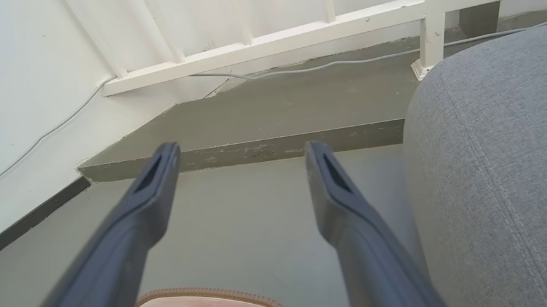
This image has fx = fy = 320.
As far as I can tell, point <149, 42> is 89.0 cm from the camera.
As far as I can tell, point <523, 71> is 32.0 cm from the camera.
As far as I can tell, point <71, 95> is 80.7 cm from the camera.
As far as I can tell, point <357, 169> is 72.1 cm from the camera.
As far as I can tell, point <512, 266> is 24.1 cm from the camera.
